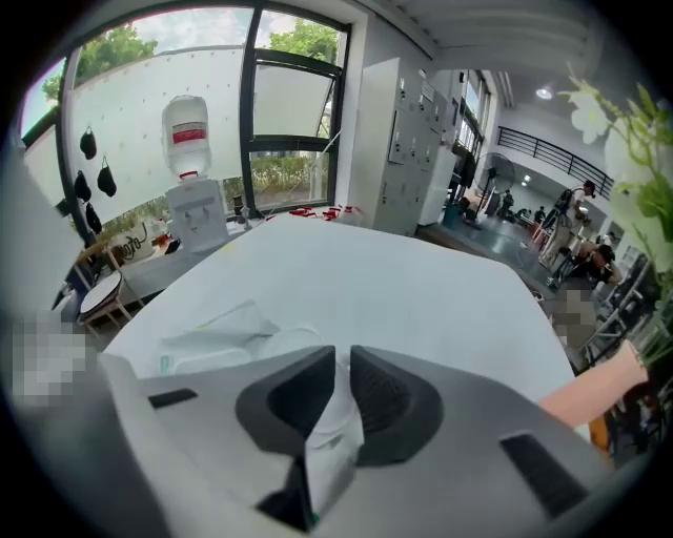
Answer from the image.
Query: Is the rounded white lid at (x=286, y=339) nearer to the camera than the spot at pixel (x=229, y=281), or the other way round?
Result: The rounded white lid at (x=286, y=339)
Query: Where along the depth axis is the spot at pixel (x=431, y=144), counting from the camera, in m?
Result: 1.264 metres
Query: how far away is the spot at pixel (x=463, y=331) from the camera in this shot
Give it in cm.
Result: 17.7 centimetres
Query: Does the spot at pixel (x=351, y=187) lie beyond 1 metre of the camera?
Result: Yes
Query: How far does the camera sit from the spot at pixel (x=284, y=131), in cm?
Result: 119.3 centimetres
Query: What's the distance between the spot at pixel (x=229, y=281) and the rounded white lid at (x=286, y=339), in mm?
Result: 141 millimetres
